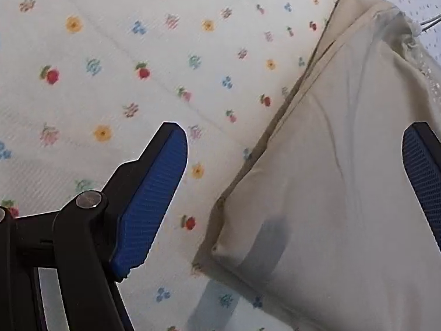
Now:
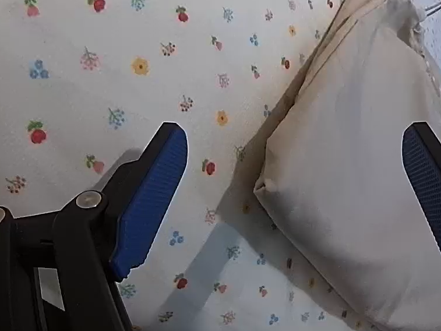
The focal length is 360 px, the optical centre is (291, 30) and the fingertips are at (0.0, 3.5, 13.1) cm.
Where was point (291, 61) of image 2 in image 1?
[272, 97]
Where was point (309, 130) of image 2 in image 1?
[297, 162]
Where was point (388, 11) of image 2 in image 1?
[378, 27]
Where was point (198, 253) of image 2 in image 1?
[187, 306]
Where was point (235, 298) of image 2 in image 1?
out of view
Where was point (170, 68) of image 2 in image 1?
[135, 129]
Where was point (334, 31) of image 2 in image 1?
[318, 58]
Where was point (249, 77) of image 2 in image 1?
[224, 123]
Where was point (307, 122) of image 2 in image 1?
[295, 155]
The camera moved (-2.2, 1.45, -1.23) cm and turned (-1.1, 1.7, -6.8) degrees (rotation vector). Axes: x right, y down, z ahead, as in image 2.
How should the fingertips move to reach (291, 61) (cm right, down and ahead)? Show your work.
Match in image 1: (272, 97)
Lens distortion: small
Without the rotation = (272, 97) rotated by (1.1, -1.7, 6.8) degrees = (254, 87)
Shift in x = 254 − 291 = -37 px
Pixels from centre = 254 − 291 = -37 px
Depth = (focal length × move right − pixels from centre × move ahead) ÷ shift = (360 × (-2.2) − (-37) × (-1.23)) ÷ (-37) = (-792 − 45.51) ÷ (-37) = -837.51 ÷ (-37) = 22.6 cm
Right of the camera = (x − centre x) × depth ÷ focal length = (291 − 291) × 22.6 ÷ 360 = 0.0 cm
Down from the camera = (y − centre y) × depth ÷ focal length = (61 − 30) × 22.6 ÷ 360 = 1.9 cm
Offset = (right, down, depth) − fingertips = (0.0, 1.9, 22.6) − (0.0, 3.5, 13.1) = (0.0, -1.6, 9.5) cm
Would the fingertips close on that exact spot? no
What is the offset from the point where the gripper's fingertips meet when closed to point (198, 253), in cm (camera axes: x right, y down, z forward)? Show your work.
Match in image 1: (187, 306)
Lens distortion: too large to triangulate
Estimated depth ≈ 13.2 cm
Right of the camera ≈ -4.1 cm
Down from the camera ≈ 9.8 cm
Offset = (right, down, depth) − fingertips = (-4.1, 9.8, 13.2) − (0.0, 3.5, 13.1) = (-4.1, 6.3, 0.1) cm
Would the fingertips close on that exact spot? no
